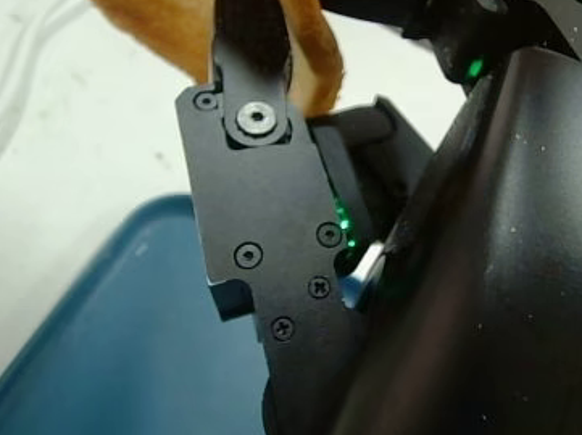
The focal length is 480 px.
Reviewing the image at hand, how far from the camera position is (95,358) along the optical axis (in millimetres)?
216

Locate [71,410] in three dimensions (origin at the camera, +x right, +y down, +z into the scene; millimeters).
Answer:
(-81, 72, 206)

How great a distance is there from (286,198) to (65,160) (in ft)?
0.696

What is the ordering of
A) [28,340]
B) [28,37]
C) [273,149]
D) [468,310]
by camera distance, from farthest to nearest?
1. [28,37]
2. [28,340]
3. [273,149]
4. [468,310]

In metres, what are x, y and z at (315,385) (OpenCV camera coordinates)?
(0.003, 0.022, 0.066)

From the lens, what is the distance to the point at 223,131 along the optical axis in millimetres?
76

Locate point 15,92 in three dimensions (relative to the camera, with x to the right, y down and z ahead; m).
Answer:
(-0.139, -0.064, 0.262)

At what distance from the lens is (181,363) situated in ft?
0.745

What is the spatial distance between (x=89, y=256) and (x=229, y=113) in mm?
180

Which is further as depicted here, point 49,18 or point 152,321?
point 49,18

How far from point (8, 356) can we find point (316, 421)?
0.184m

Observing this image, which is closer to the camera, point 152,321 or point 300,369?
point 300,369

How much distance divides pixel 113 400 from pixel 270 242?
0.169 metres

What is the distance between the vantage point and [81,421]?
0.206 metres

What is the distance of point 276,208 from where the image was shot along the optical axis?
7.3 cm

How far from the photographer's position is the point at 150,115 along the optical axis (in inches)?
11.21

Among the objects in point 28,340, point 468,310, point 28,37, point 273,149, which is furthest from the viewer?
point 28,37

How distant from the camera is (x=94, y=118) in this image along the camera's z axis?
271mm

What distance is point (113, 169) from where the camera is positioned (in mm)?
260

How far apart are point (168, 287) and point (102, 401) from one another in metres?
0.051

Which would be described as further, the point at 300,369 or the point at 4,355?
the point at 4,355

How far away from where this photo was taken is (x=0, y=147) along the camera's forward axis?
24.5 centimetres

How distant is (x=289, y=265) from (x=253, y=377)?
0.587ft
